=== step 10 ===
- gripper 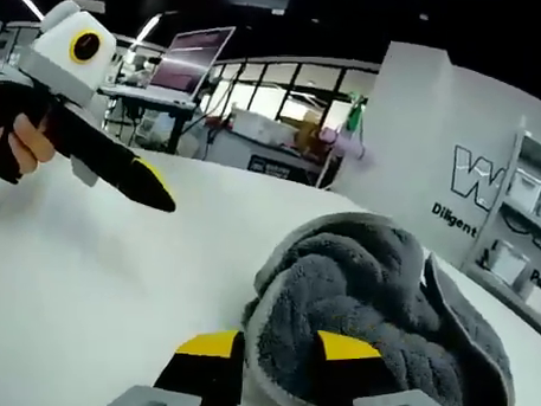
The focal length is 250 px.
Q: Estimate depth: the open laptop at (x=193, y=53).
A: 63.0 cm
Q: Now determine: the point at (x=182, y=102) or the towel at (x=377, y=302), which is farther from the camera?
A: The point at (x=182, y=102)
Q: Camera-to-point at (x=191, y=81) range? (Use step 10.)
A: 59.9 cm
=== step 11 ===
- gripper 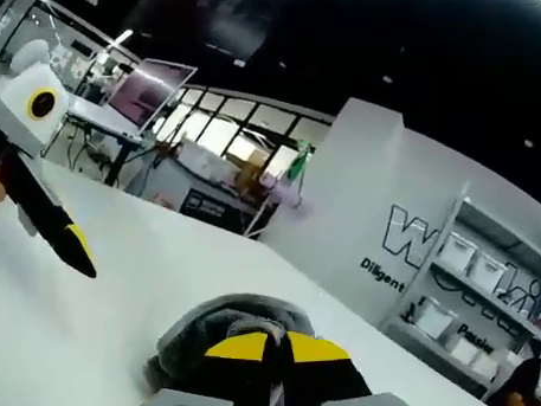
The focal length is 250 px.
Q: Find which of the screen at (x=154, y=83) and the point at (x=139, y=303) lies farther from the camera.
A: The screen at (x=154, y=83)
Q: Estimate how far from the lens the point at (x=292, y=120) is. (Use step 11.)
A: 416.4 cm
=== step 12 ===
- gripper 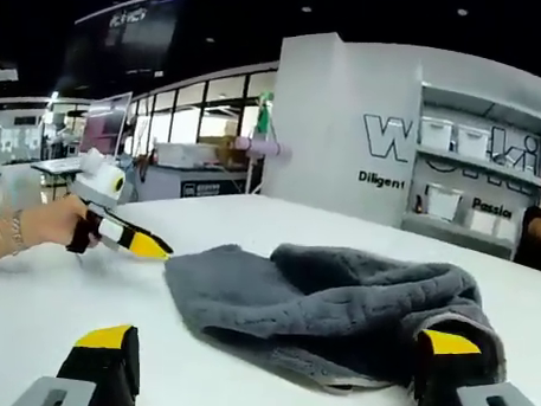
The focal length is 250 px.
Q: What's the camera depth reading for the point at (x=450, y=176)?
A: 204.5 cm
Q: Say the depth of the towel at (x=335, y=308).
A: 21.7 cm
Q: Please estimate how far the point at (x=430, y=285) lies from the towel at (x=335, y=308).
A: 9.7 cm
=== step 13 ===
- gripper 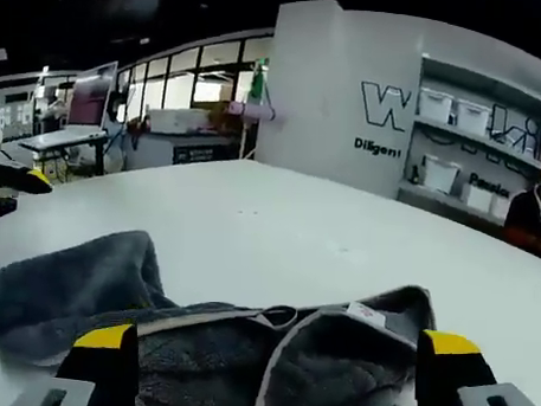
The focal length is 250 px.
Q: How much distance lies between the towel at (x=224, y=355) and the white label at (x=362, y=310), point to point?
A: 10.7 cm
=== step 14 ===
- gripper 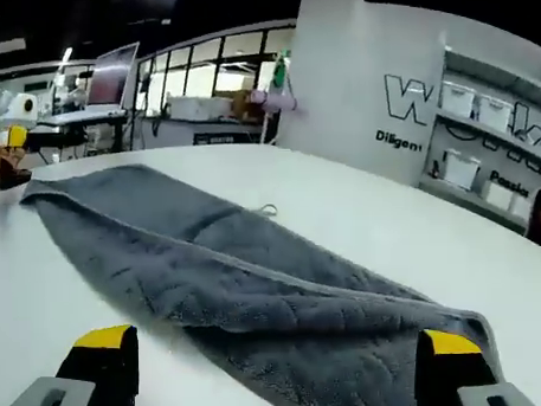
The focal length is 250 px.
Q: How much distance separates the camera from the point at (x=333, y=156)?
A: 267.4 cm
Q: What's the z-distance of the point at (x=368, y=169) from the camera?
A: 251.8 cm
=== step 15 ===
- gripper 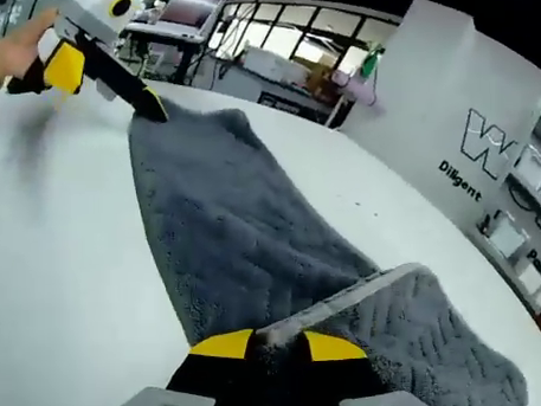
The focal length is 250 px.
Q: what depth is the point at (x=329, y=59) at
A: 351.0 cm
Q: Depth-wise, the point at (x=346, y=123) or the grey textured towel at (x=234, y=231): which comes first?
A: The grey textured towel at (x=234, y=231)
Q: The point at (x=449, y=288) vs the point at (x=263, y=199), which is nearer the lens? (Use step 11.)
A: The point at (x=449, y=288)
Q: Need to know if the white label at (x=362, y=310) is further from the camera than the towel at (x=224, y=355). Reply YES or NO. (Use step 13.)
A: YES
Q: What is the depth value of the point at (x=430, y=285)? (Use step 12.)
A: 19.6 cm
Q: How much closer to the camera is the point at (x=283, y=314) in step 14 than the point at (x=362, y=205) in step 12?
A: 243.0 cm
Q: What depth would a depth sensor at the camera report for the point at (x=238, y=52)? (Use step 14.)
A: 394.7 cm
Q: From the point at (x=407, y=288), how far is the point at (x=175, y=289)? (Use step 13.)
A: 26.7 cm
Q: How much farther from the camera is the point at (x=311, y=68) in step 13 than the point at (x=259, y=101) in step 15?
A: 43.3 cm
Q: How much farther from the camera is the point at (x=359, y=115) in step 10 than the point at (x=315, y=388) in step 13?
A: 214.1 cm
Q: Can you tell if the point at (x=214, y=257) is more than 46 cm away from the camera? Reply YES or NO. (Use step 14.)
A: NO
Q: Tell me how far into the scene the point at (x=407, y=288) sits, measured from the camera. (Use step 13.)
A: 24.4 cm
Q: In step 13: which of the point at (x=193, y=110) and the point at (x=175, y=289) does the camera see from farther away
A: The point at (x=193, y=110)
